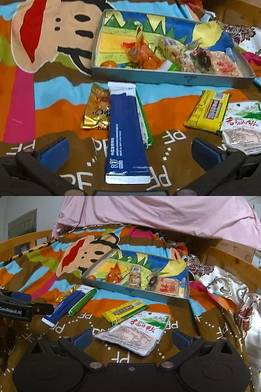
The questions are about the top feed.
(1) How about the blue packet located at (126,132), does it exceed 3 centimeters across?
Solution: Yes.
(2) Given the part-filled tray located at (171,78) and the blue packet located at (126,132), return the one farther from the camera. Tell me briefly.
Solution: The part-filled tray.
